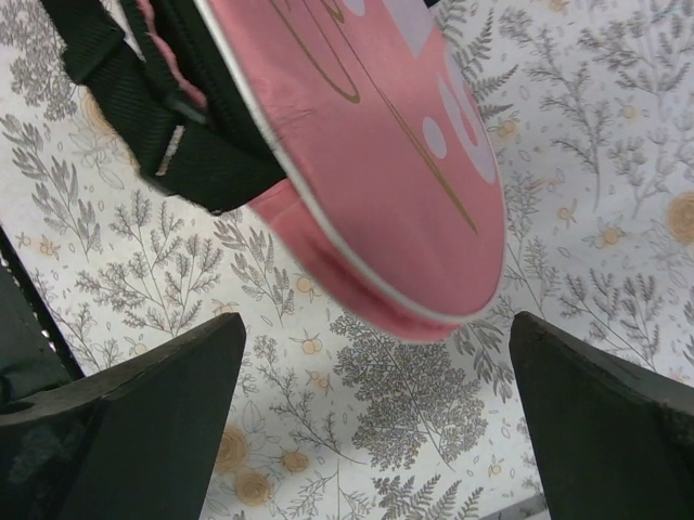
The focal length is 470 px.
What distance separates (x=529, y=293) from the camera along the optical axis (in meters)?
0.354

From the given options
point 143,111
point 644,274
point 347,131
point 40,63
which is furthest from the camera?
point 644,274

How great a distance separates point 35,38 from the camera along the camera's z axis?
1.076ft

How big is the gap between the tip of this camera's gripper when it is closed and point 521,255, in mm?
238

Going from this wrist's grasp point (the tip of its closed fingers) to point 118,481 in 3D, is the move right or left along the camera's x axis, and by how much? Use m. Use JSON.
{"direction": "left", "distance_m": 0.048}

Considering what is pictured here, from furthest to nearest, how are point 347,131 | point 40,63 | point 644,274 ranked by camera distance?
point 644,274, point 40,63, point 347,131

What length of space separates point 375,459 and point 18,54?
385 mm

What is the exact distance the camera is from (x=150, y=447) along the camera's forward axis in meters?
0.093

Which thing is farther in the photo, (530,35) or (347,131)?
(530,35)

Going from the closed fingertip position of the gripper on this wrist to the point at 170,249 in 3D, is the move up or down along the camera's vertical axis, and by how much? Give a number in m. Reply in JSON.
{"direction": "up", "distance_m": 0.027}

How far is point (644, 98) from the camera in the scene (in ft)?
1.109

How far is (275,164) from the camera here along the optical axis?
13.2 cm

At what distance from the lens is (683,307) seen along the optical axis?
0.356m

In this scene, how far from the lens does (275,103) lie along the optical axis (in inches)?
5.05

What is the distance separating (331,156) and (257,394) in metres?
0.263

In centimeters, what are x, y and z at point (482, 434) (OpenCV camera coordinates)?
(10.8, 14.0, 36.6)

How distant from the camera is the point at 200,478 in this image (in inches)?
4.63

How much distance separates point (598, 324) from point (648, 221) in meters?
0.089

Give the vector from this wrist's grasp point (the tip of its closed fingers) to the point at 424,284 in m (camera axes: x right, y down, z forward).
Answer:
(0.018, -0.012, 0.011)

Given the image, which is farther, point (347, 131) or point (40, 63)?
point (40, 63)

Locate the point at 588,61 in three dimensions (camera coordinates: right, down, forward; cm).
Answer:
(17.8, -14.7, 33.4)

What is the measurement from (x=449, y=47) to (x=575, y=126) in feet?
0.363

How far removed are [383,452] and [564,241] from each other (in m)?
0.217

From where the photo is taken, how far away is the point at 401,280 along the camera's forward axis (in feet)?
0.499

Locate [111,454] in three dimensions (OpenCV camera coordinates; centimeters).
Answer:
(-3.9, 3.3, 8.0)

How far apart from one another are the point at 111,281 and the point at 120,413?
294 millimetres
